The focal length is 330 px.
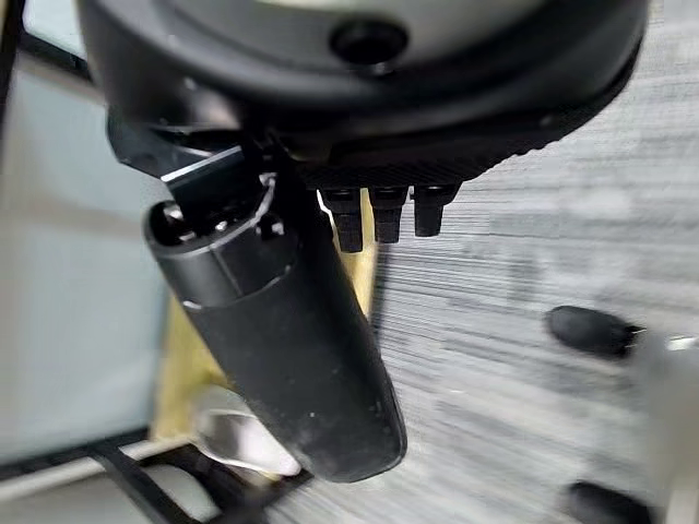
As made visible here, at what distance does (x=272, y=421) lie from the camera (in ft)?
0.29

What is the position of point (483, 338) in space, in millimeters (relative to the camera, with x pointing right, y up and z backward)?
(255, -128, -623)

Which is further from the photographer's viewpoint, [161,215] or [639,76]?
[639,76]

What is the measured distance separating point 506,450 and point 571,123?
2.216ft

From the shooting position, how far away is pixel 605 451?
1.659ft

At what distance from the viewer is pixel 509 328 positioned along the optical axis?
0.60 meters

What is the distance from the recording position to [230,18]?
4.6 cm

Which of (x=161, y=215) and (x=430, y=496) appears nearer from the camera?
(x=161, y=215)

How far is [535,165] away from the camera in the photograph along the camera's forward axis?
1.934ft

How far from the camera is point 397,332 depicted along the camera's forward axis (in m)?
0.73

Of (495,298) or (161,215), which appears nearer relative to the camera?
(161,215)

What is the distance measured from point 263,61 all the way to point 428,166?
3.8cm

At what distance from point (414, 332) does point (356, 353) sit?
0.64 m

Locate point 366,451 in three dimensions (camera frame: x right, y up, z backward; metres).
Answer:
(0.005, -0.053, -0.097)

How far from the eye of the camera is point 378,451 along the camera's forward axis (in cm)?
9.8

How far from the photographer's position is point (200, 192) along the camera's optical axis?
2.49 inches

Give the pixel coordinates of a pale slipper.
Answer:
(246,443)

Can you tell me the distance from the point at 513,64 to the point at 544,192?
0.63 m
